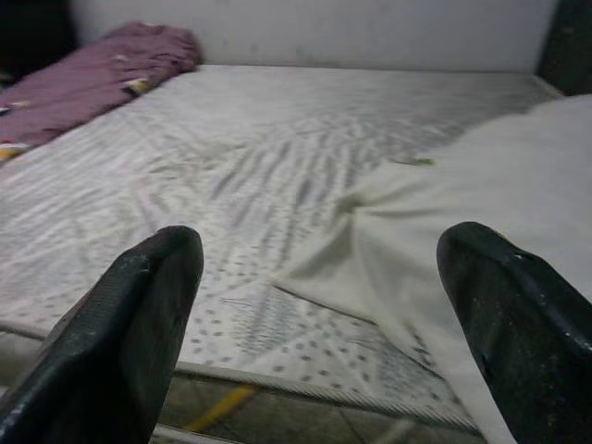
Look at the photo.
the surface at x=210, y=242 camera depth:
510 millimeters
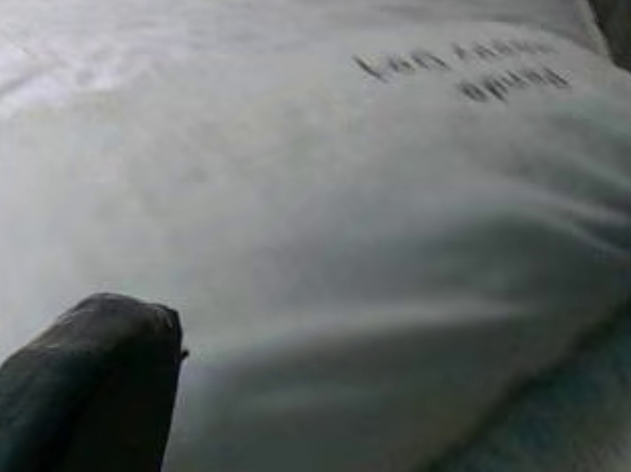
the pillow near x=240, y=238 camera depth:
335 millimeters
